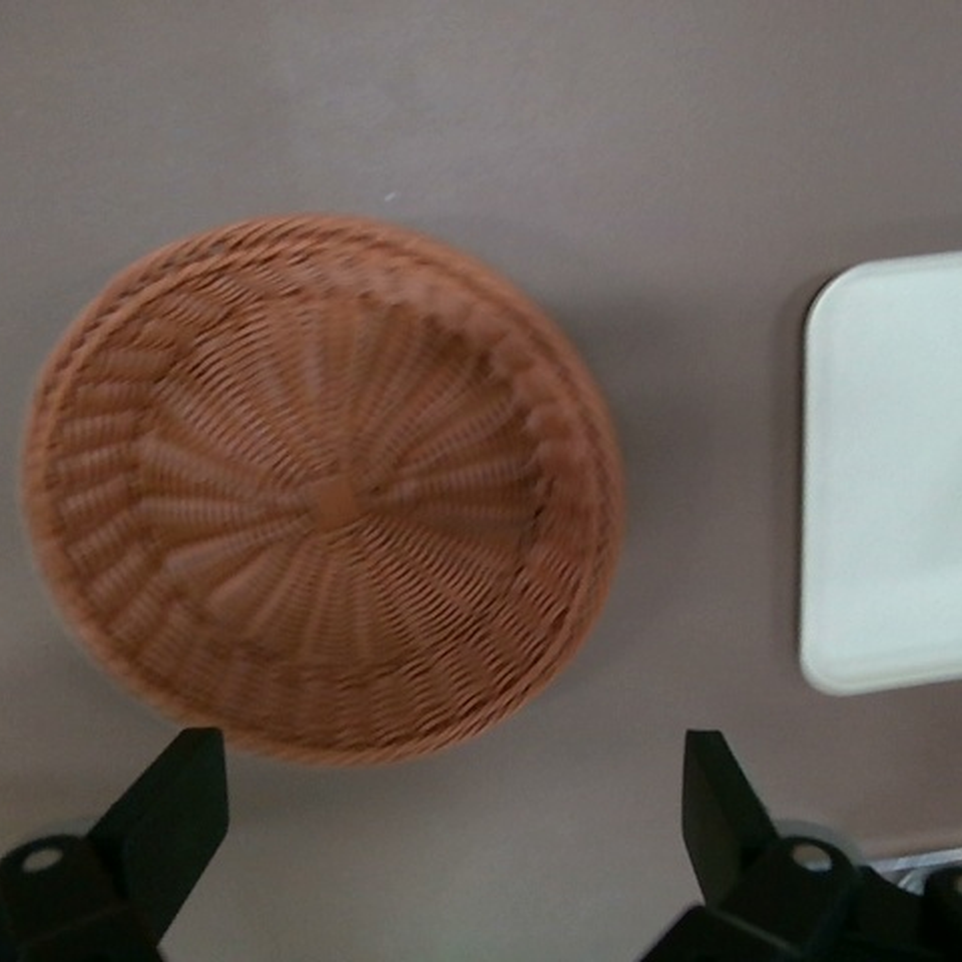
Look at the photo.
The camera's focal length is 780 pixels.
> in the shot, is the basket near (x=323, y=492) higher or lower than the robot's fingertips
higher
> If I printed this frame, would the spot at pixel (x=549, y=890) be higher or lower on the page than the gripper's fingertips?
lower
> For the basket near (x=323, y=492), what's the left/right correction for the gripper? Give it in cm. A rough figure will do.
left: 9
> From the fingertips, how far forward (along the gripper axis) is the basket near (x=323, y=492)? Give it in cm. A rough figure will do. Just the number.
27
